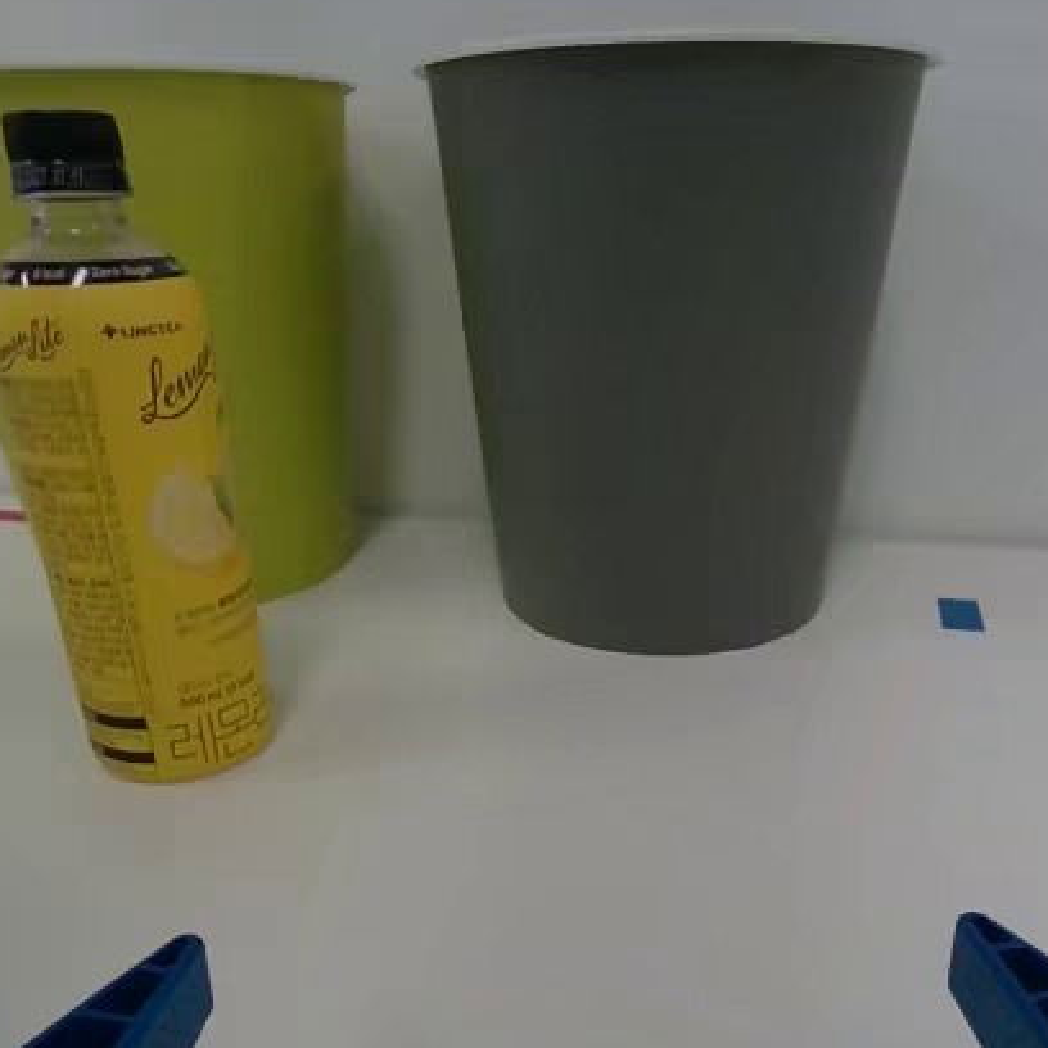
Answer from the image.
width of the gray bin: 16.5 cm.
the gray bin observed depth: 37.0 cm.
